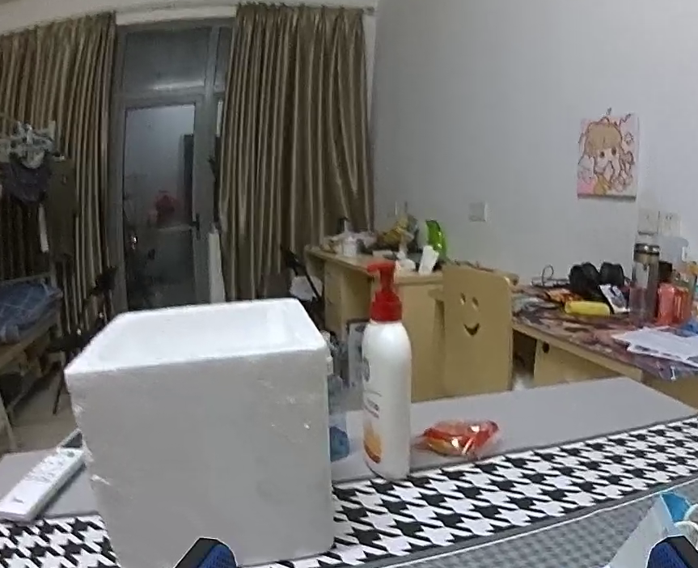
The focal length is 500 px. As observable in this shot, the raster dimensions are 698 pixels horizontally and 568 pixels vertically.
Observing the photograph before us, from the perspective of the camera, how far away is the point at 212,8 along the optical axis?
3503 mm

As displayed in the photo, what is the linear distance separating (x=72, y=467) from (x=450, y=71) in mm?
2764

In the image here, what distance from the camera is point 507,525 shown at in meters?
0.351

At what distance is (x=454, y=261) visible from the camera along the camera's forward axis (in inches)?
105.65

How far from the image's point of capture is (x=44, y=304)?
294.7cm

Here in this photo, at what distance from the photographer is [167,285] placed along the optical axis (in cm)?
385.1

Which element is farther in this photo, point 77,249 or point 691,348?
point 77,249

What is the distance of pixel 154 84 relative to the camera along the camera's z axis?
3.611 m

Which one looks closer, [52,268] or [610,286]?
[610,286]

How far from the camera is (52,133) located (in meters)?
3.139

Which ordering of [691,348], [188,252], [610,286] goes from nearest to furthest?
[691,348]
[610,286]
[188,252]

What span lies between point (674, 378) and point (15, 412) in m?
3.252

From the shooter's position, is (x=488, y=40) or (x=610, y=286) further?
(x=488, y=40)

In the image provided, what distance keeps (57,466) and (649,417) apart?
71.7 cm

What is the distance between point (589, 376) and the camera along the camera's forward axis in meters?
0.936

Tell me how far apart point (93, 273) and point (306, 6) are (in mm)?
2627

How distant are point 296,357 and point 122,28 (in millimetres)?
4180

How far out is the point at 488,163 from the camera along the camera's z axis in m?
2.332

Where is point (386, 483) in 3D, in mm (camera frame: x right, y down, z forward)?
(31, 182, 430)

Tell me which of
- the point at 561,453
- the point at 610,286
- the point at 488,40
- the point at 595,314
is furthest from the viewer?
the point at 488,40

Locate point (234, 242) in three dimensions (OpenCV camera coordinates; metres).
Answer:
(-0.876, -0.339, 3.743)

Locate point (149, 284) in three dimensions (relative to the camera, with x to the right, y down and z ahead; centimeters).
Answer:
(-161.0, -6.2, 380.3)

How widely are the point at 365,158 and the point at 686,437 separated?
12.061 ft
